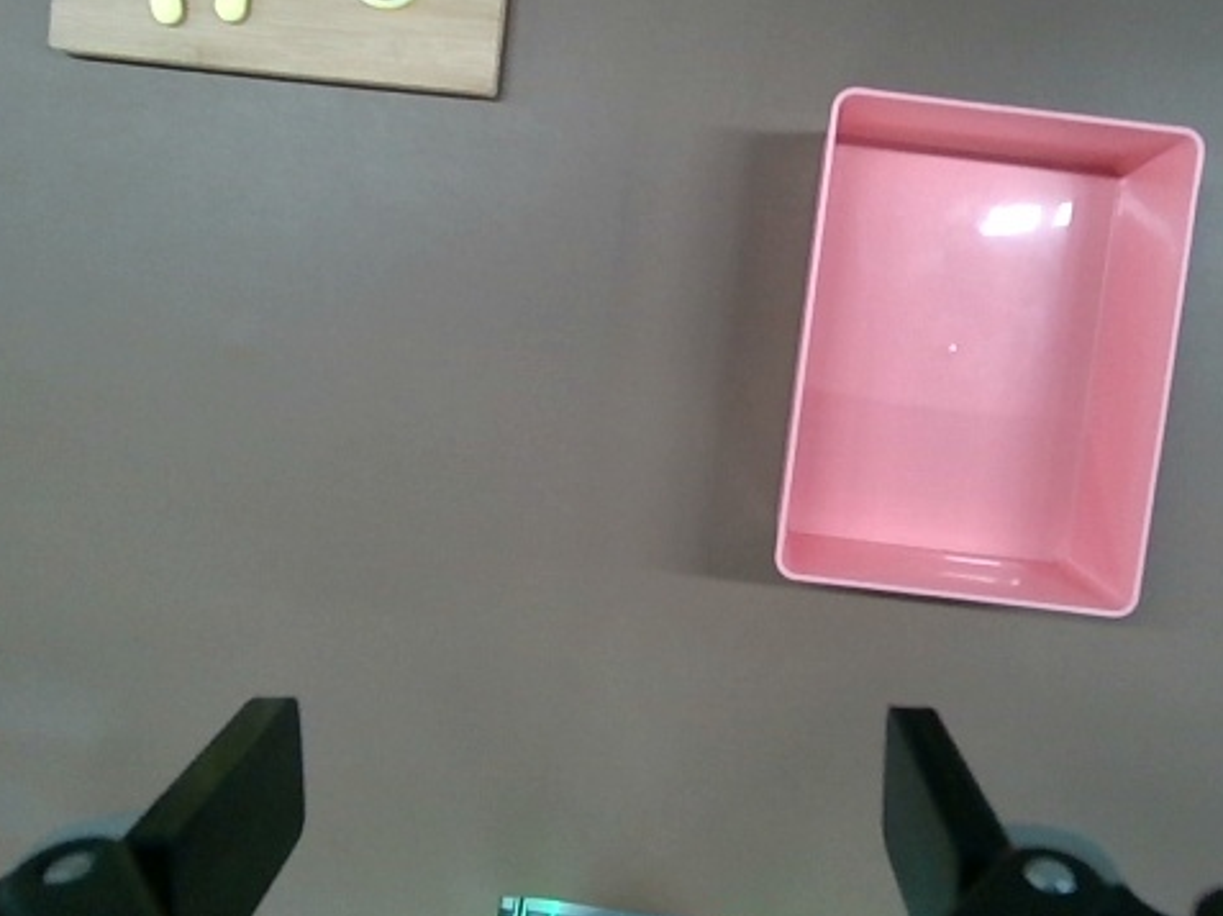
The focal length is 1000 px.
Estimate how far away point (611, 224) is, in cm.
73.8
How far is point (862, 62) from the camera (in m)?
0.73
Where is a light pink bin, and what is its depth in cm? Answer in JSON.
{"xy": [1001, 245], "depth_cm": 73.1}
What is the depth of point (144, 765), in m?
0.77
